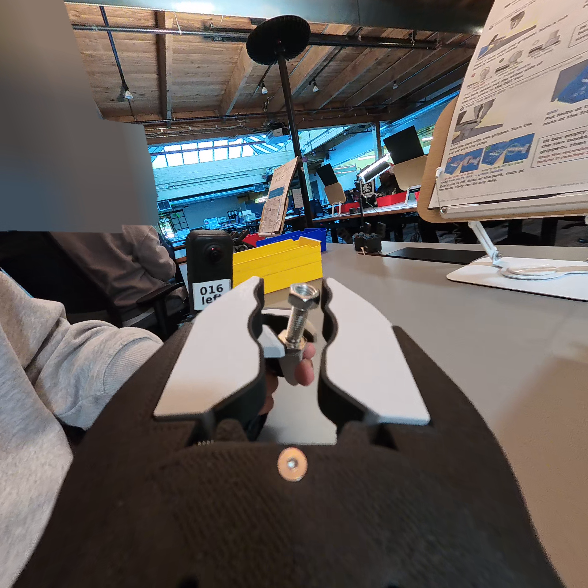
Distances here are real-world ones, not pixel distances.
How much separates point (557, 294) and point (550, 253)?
235mm

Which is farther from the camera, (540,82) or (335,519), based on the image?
(540,82)

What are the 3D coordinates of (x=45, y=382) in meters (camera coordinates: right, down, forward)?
(-0.291, 0.103, 0.289)

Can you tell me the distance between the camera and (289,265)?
64.3 cm

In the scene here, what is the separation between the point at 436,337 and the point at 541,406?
13.0cm

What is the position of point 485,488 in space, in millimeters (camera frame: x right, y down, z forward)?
(40, 40, 51)

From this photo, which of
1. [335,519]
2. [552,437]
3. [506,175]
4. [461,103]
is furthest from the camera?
[461,103]

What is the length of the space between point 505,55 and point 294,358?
1.959 ft

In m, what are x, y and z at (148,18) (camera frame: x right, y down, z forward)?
(-1.726, -3.268, 2.924)

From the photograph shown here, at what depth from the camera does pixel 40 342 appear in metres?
0.30

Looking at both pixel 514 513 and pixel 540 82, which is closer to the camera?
pixel 514 513

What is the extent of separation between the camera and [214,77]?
4.33 m

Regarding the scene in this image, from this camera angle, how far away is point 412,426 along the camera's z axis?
0.06m

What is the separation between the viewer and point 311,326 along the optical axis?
0.522 feet

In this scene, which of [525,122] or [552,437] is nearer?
[552,437]

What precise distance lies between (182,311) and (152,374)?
1.14 meters

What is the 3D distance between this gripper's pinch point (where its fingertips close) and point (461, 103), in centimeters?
54.9

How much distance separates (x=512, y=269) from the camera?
454mm

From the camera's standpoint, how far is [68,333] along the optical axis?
31.6 centimetres

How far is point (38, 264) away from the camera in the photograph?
3.106 ft

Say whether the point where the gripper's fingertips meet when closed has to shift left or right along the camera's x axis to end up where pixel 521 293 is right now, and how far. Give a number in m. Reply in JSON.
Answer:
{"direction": "right", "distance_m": 0.365}

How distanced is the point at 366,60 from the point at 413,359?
653.3cm

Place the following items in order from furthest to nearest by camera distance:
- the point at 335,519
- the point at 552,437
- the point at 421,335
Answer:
the point at 421,335
the point at 552,437
the point at 335,519

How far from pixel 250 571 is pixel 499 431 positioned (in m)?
0.25

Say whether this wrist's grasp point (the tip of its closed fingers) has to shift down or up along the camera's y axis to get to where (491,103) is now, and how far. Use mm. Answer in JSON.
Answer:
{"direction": "up", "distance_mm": 305}

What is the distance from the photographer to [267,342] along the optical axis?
14.0 centimetres

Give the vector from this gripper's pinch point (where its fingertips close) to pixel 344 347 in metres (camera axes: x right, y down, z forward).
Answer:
(0.018, 0.026, -0.061)
